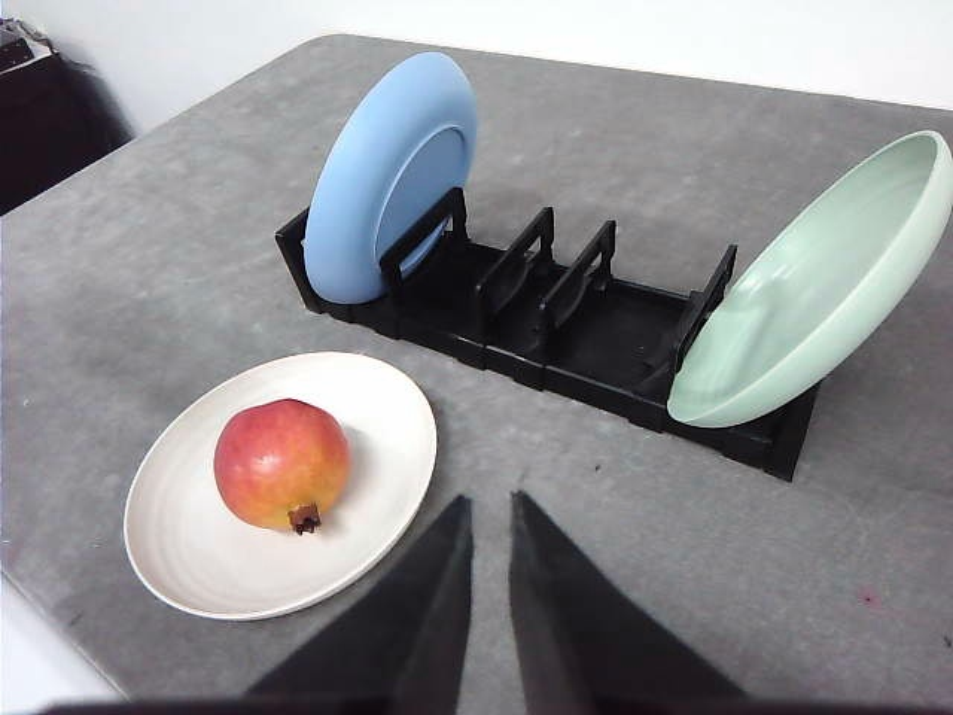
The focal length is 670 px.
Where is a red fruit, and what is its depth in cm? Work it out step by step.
Position in the image: (283, 461)
Edge pixels: (215, 451), (345, 475)
Size in pixels = sqrt((345 - 215)^2 + (475 - 451)^2) = 132 px
Physical size ≈ 7.7 cm
Depth = focal length * physical size / size in pixels = 670 * 7.7 / 132 = 39.1 cm
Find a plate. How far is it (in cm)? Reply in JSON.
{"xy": [210, 565], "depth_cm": 41.2}
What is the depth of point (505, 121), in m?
0.783
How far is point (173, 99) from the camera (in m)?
1.515
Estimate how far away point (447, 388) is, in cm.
50.2
